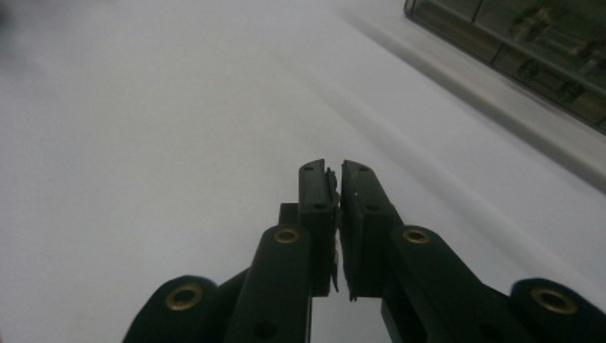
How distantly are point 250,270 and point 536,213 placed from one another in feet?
0.569

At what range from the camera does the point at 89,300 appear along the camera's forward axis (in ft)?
0.519

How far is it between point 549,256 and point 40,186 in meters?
0.293

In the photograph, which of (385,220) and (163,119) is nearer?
(385,220)

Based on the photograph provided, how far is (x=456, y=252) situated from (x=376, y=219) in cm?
10.9

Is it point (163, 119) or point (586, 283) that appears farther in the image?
point (163, 119)

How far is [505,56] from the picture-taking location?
8.13 inches

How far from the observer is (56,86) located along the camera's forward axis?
0.772 feet

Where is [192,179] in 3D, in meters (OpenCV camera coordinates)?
(-0.067, 0.005, 0.190)

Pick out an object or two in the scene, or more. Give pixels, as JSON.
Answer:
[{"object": "box", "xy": [529, 50]}]

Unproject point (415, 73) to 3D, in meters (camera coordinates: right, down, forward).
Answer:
(0.081, -0.070, 0.222)

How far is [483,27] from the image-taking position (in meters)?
0.138

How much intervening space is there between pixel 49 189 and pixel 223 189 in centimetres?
11.1

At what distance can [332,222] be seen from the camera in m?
0.080

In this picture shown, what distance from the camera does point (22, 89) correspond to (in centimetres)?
23.6

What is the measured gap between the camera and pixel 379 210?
7.7 centimetres

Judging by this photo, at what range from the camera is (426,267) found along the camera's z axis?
0.060 meters

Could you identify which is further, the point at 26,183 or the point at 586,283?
the point at 26,183
